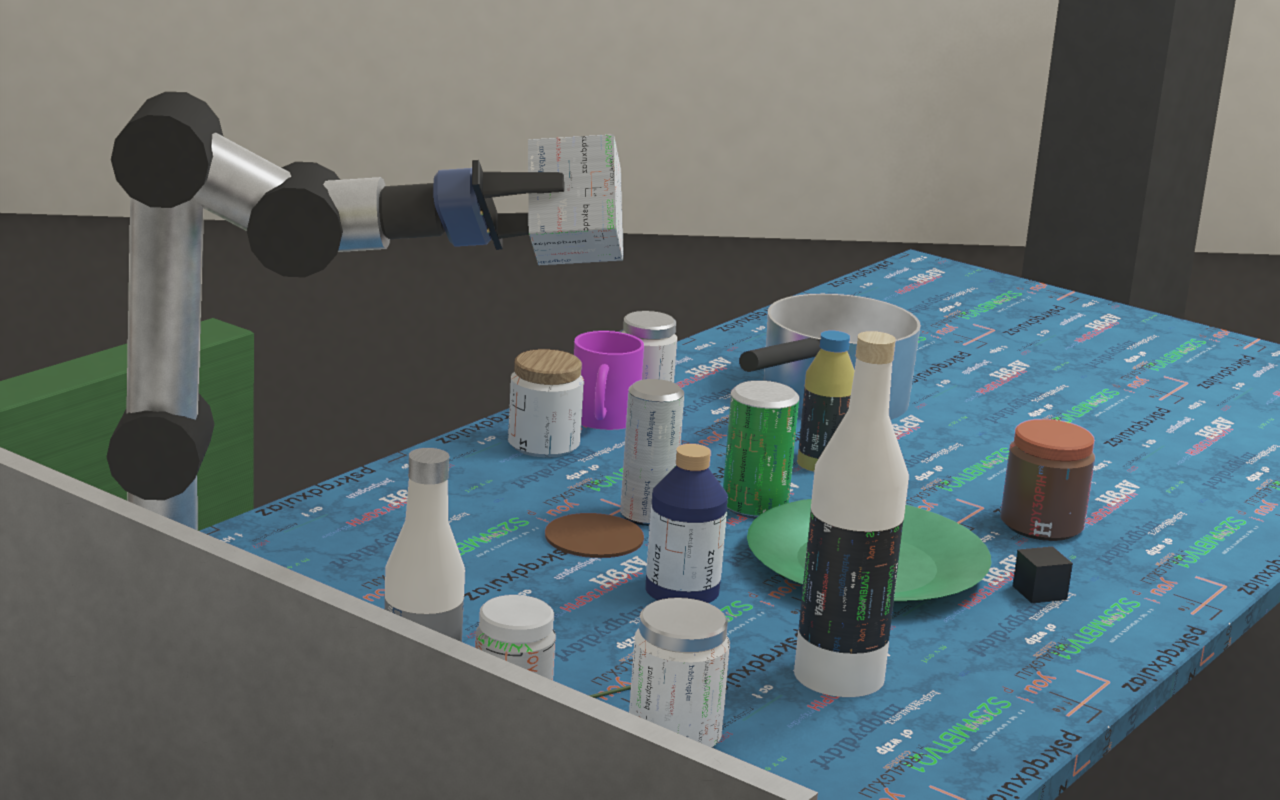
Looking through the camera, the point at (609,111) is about 5.59 m away.
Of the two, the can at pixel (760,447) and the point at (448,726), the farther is the can at pixel (760,447).
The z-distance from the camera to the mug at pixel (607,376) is 2.29 m.
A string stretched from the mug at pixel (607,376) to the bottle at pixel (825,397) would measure 0.24 m.
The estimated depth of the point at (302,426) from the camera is 4.30 m.
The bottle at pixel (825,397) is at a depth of 2.21 m.
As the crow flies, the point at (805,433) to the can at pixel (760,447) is 0.16 m.
